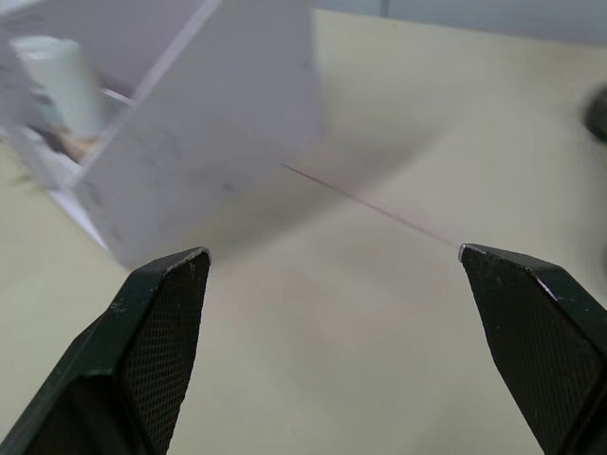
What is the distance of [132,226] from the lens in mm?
226

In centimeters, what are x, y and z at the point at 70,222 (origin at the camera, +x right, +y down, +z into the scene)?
(-17.2, -0.1, 27.3)

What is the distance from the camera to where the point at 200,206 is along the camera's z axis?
0.860ft

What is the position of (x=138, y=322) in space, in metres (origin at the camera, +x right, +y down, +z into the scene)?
(-0.027, 0.016, 0.061)

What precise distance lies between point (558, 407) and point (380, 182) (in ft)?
0.724

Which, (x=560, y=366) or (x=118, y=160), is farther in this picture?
(x=118, y=160)

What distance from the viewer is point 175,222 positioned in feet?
0.822

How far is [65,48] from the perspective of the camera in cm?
17.8

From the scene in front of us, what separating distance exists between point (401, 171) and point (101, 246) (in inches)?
8.64

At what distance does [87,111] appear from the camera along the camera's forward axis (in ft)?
0.632

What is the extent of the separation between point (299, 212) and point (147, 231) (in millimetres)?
99

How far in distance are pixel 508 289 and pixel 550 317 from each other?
0.013 metres

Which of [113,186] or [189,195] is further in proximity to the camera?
[189,195]

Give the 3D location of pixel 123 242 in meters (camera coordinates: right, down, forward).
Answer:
(-0.110, 0.011, 0.227)

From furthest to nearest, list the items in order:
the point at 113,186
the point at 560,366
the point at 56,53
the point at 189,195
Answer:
the point at 189,195 > the point at 113,186 > the point at 56,53 > the point at 560,366

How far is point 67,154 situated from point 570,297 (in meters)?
0.249

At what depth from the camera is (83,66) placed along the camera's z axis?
18.3 centimetres

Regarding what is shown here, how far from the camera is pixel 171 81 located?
8.06 inches

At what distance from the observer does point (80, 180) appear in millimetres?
192

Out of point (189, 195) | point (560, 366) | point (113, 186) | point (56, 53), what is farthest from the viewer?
point (189, 195)

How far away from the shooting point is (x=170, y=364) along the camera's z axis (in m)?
0.070

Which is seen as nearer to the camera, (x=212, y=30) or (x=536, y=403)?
(x=536, y=403)
